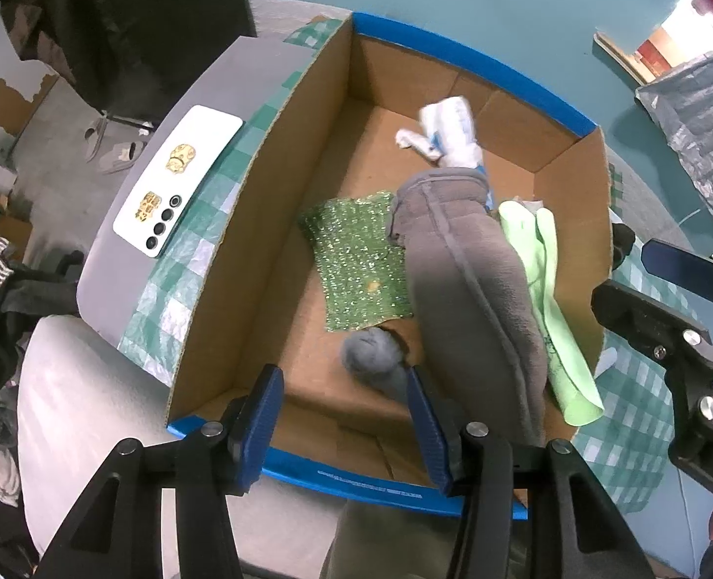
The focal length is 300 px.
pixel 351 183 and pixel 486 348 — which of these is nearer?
pixel 486 348

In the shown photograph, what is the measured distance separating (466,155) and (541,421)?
0.644 ft

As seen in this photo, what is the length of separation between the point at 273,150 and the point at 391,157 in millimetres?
141

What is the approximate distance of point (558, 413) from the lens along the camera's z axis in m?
0.149

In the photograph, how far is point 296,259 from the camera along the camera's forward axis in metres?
0.244

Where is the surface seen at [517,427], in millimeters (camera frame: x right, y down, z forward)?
(95, 79, 144)

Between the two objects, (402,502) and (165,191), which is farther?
(165,191)

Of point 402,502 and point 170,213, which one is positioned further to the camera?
point 170,213

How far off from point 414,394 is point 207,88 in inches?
14.09

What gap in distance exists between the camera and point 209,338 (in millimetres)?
151

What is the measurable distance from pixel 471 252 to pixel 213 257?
14.3 centimetres

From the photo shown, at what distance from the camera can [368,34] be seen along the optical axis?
0.578 ft

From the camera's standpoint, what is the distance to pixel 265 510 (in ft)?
1.501

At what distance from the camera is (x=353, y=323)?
0.757 ft

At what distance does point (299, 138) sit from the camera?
0.613ft

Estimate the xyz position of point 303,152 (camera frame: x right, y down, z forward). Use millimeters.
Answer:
(-38, -101, 204)

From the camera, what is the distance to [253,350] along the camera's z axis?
23.2 centimetres

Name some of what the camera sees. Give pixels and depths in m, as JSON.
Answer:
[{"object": "white phone", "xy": [177, 178], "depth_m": 0.238}, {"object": "small grey-blue ball", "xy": [369, 354], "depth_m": 0.203}, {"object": "green sequin cloth", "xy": [359, 266], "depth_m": 0.236}, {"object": "light green cloth", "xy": [551, 306], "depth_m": 0.166}, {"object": "long grey fleece cloth", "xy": [467, 276], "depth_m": 0.172}, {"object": "open cardboard box", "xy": [467, 54], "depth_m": 0.167}]
